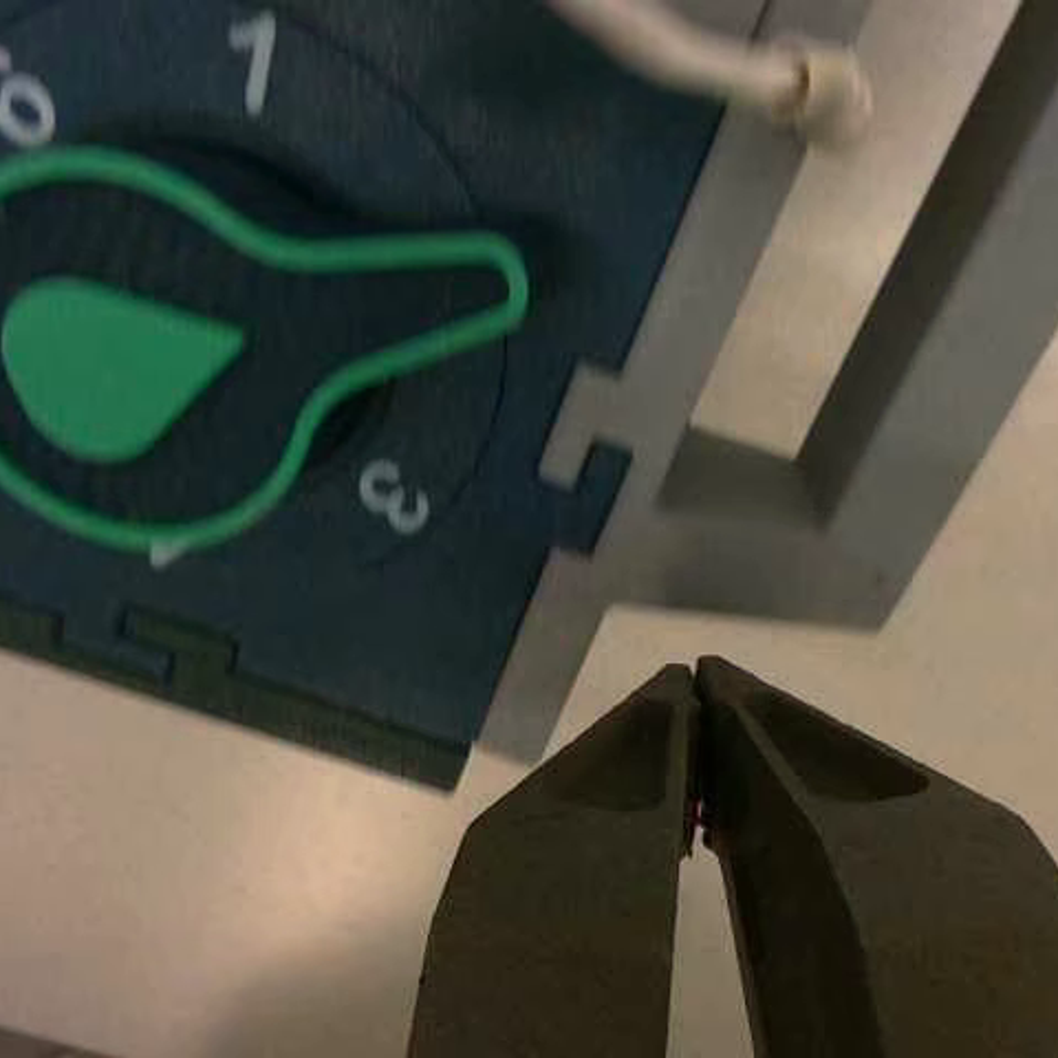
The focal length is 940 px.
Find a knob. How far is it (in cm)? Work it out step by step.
Location: (153, 362)
Edge pixels: (138, 549), (259, 162)
Size in the image = sqrt((259 - 138)**2 + (549 - 162)**2) = 405 px
Real size ~ 4.4 cm
Depth = focal length * real size / size in the image = 940 * 4.4 / 405 = 10.2 cm
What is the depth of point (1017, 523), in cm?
21.7
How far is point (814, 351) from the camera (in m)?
0.202
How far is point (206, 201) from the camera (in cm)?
8.8
